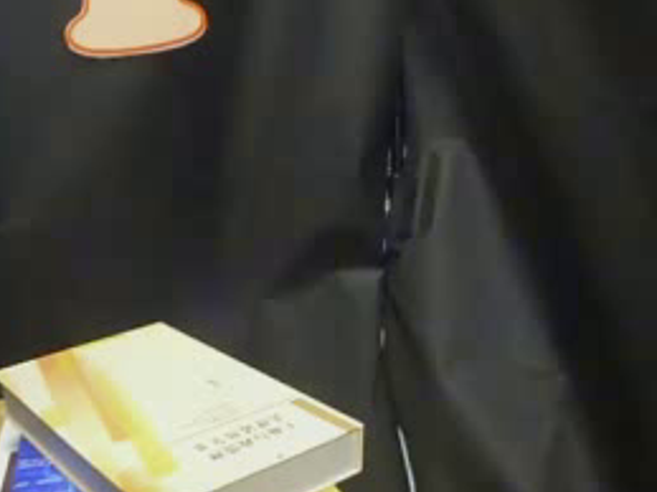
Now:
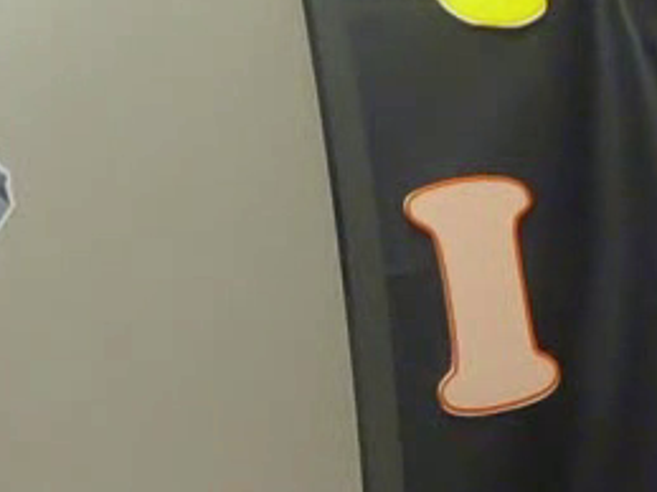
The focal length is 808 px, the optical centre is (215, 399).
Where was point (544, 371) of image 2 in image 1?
[187, 19]
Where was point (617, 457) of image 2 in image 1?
[278, 114]
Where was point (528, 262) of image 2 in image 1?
out of view
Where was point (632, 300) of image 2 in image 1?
out of view
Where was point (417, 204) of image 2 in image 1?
out of view
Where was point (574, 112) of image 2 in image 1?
out of view
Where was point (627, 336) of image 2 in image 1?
out of view
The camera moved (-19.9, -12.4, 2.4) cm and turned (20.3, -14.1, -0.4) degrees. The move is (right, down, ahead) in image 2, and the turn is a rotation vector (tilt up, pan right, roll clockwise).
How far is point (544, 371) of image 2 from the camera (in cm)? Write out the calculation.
Match in image 1: (187, 19)
Lens distortion: too large to triangulate
Estimated depth: about 91.3 cm
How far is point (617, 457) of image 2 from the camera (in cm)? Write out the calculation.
Match in image 1: (278, 114)
Lens distortion: too large to triangulate
Estimated depth: about 93.1 cm
